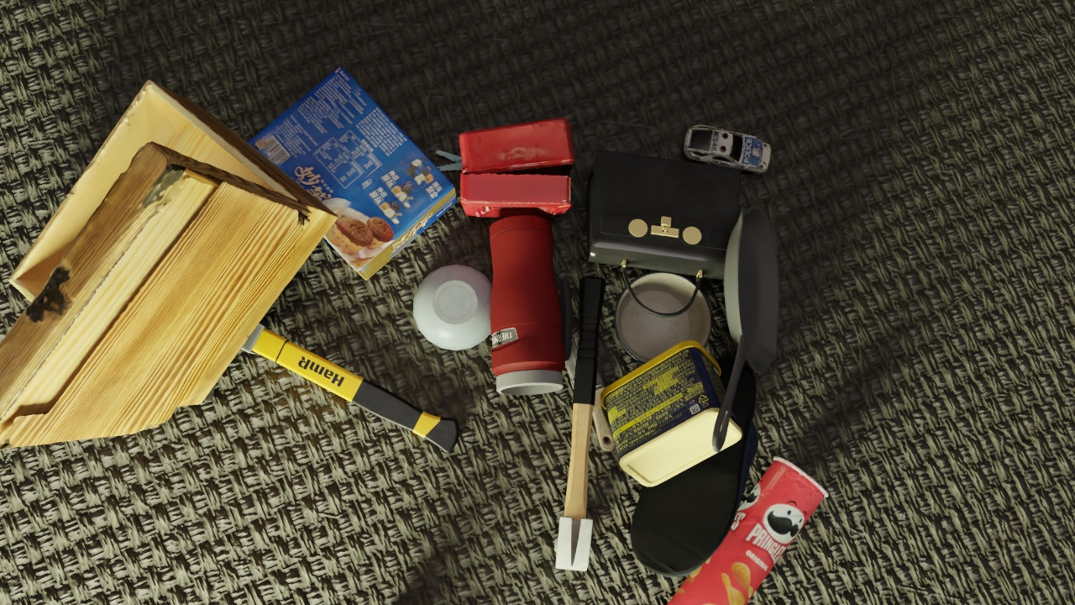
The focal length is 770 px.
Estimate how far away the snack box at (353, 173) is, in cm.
93.0
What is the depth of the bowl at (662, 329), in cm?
92.7
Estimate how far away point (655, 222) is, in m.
0.868
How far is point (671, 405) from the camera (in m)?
0.822
